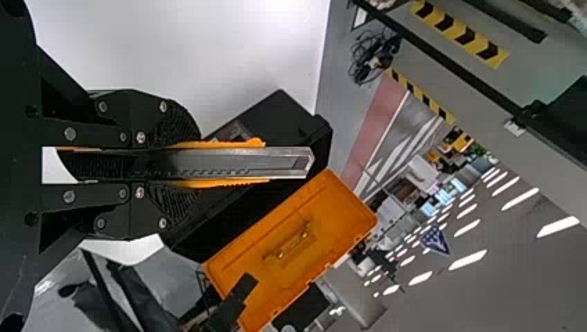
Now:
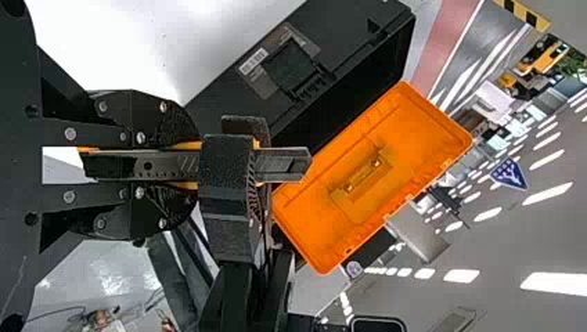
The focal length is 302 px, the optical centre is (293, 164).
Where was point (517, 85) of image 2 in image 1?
[441, 160]
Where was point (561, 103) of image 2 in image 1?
[476, 178]
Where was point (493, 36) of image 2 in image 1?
[420, 118]
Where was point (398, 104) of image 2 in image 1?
[323, 185]
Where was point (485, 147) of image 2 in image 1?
[417, 213]
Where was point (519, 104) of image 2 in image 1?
[444, 176]
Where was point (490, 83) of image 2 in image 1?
[420, 157]
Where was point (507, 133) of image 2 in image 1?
[436, 201]
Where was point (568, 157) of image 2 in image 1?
[482, 226]
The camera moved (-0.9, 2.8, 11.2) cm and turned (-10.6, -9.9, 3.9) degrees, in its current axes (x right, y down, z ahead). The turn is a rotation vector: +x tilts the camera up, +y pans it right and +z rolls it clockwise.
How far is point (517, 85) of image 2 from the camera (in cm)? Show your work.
Match in image 1: (441, 160)
Lens distortion: small
Without the rotation = (441, 160) rotated by (10.6, 9.9, -3.9) degrees = (515, 86)
Disparity in x = 515 - 517 = -2 px, too small to triangulate
Depth ≈ 782.1 cm
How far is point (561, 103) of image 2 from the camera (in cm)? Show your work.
Match in image 1: (476, 178)
Lens distortion: small
Without the rotation = (476, 178) rotated by (10.6, 9.9, -3.9) degrees = (558, 103)
Disparity in x = 558 - 561 = -3 px, too small to triangulate
Depth ≈ 755.4 cm
